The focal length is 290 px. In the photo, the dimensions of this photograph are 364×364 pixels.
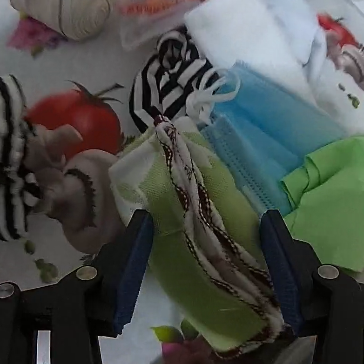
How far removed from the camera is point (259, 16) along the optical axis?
13.8cm

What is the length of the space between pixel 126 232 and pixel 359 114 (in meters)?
0.206

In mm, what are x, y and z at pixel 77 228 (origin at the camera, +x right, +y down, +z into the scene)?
(-56, 26, 147)

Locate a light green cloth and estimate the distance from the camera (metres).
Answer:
(350, 192), 0.127 metres

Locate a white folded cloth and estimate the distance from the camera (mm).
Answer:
(248,34), 139 mm

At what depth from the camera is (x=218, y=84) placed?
13.1 centimetres

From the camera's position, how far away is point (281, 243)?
0.092m

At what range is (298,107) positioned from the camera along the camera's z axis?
0.137m

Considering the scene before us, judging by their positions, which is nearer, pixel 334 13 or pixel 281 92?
pixel 281 92

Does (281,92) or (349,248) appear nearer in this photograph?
(349,248)

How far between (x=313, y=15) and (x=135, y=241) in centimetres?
18.1

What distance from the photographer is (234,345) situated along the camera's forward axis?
0.370 feet

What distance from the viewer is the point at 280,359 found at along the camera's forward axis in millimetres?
94

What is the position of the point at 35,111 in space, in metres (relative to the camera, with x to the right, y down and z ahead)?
(-0.093, -0.041, 0.160)

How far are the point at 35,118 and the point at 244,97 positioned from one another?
126 mm

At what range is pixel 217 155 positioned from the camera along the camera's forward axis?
0.124m

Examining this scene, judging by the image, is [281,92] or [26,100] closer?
[281,92]

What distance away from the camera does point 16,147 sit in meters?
0.098

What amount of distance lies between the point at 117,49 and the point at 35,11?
68 millimetres
